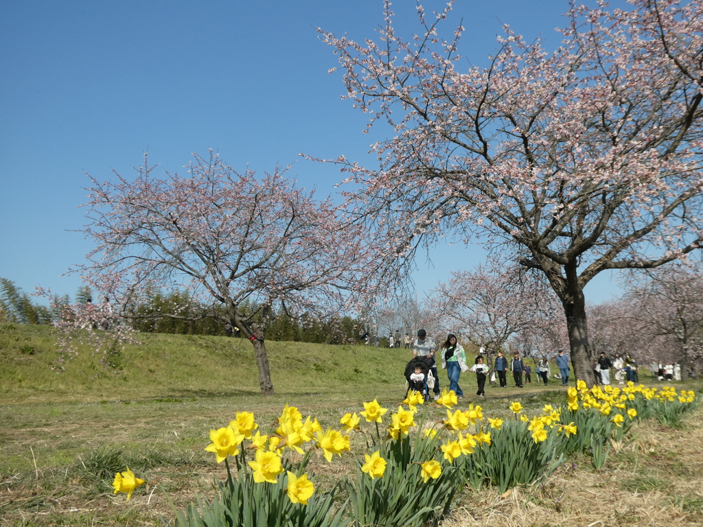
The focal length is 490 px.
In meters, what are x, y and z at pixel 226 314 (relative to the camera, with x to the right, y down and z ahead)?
(-4.04, 1.65, 15.73)

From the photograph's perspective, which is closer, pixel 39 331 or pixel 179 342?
pixel 39 331

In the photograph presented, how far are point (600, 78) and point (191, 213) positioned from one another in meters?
11.7

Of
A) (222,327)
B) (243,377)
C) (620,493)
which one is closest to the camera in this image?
(620,493)

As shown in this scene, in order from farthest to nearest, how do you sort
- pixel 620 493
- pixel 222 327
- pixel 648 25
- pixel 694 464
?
pixel 222 327 > pixel 648 25 > pixel 694 464 > pixel 620 493

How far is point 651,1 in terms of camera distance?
33.3 feet

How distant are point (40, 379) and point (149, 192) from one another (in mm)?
7790

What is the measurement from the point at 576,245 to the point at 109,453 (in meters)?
9.57

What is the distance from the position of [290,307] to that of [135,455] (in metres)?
11.5

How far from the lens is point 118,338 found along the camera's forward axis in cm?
1605

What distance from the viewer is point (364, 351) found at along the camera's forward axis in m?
31.7

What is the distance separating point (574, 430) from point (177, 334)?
2393 cm

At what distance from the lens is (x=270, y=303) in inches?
595

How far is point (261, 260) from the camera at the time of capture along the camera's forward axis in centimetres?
1520

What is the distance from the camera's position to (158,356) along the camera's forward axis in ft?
69.6

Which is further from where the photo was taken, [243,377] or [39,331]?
[243,377]

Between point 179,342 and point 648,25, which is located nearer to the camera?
point 648,25

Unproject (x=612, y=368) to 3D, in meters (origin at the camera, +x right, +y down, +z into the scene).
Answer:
(18.08, 7.25, 33.72)

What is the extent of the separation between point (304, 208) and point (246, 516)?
14.5m

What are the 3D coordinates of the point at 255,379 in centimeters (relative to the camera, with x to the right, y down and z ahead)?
(-463, 555, 2339)

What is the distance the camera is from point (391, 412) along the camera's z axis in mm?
7191

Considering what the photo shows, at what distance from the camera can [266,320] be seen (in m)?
15.3

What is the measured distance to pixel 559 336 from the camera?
36.2 metres
